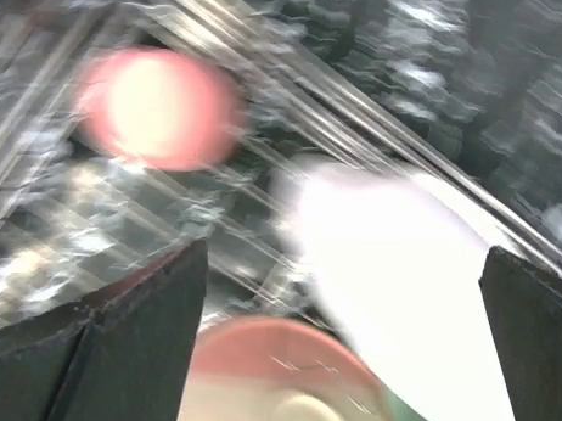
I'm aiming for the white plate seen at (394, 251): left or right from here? Confirmed: right.
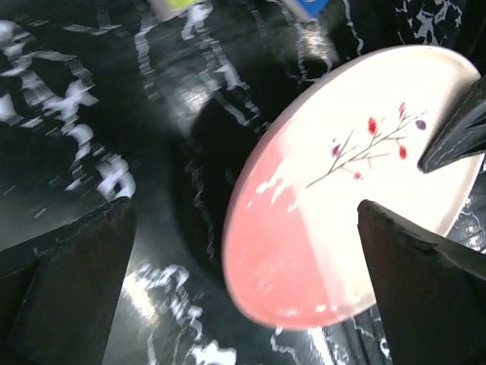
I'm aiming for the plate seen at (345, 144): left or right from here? Confirmed: right.
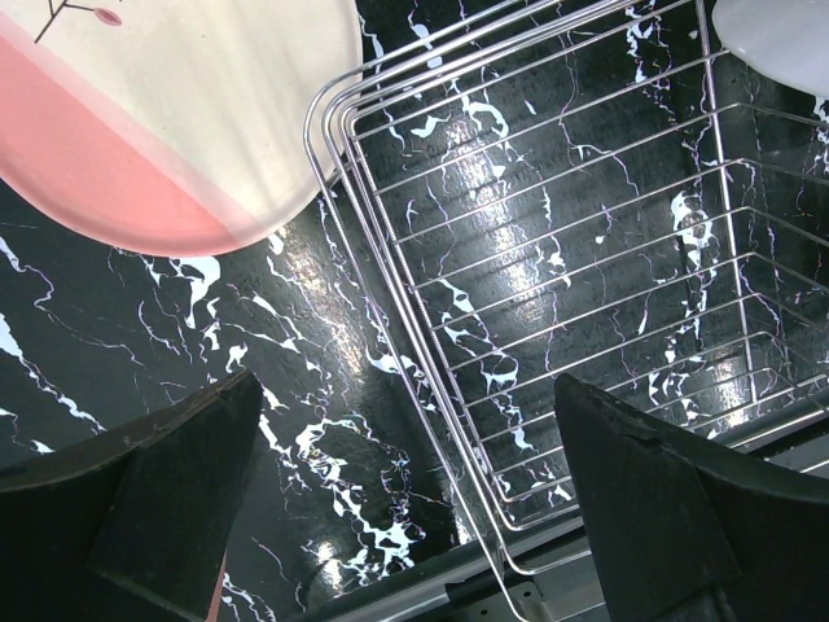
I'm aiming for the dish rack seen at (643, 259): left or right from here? Confirmed: right.
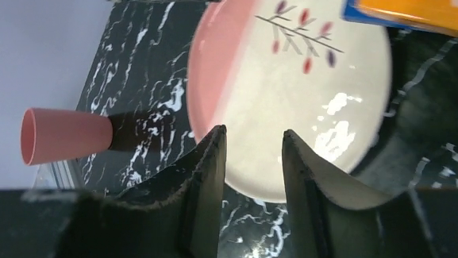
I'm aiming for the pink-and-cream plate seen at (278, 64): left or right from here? Confirmed: right.
